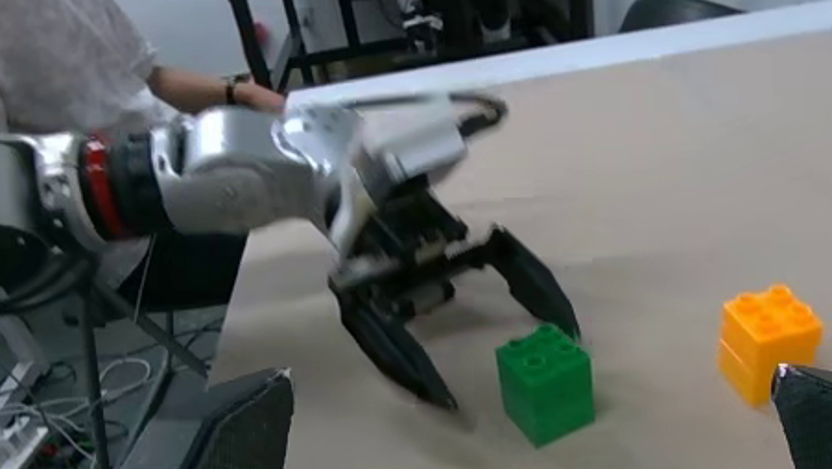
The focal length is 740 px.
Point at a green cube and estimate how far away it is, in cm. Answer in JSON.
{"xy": [545, 372], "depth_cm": 30.8}
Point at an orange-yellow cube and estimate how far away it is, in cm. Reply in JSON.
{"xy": [772, 329], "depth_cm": 30.7}
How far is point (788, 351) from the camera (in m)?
0.313
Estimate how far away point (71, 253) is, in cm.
37.4
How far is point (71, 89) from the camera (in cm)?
94.8
